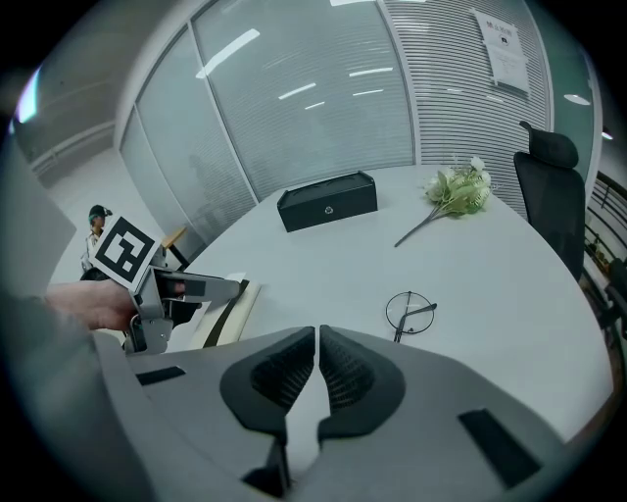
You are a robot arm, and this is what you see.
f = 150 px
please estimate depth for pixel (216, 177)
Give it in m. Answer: About 1.015 meters
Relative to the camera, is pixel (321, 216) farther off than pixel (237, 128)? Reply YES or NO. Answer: NO
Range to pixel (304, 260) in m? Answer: About 0.286 meters
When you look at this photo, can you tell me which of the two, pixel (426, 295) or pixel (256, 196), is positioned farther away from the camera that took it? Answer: Pixel (256, 196)
